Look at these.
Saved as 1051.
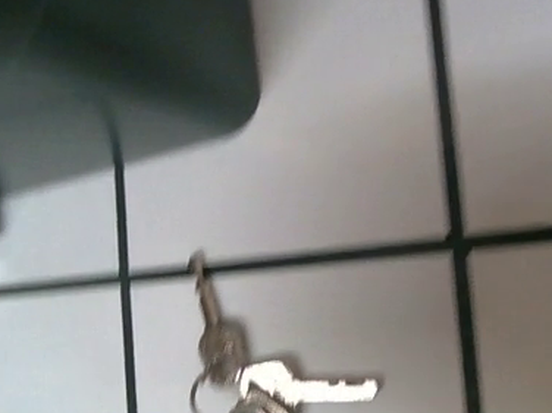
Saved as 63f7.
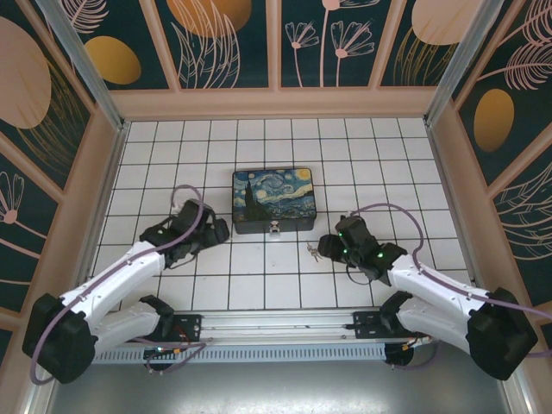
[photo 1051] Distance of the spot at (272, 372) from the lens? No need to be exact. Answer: The spot at (272, 372) sits about 149mm away.
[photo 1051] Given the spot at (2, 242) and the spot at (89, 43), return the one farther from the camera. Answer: That would be the spot at (2, 242).
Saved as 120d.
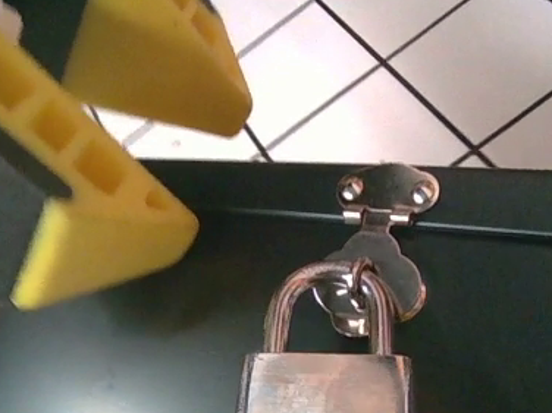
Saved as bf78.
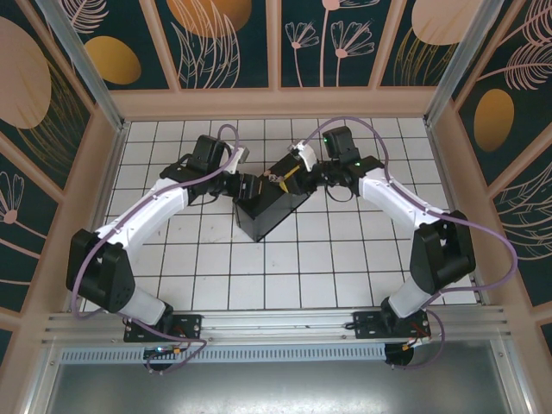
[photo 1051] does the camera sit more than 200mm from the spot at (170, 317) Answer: no
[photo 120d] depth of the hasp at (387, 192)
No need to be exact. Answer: It's about 122mm away.
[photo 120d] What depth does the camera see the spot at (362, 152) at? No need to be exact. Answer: 361mm.
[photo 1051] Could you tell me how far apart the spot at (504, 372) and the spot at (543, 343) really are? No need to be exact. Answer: Roughly 11mm in a straight line.
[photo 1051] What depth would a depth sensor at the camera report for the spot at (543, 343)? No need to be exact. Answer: The spot at (543, 343) sits about 118mm away.
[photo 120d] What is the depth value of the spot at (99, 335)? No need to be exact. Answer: Estimated at 145mm.
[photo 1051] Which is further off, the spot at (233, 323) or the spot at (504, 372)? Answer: I'd go with the spot at (233, 323).
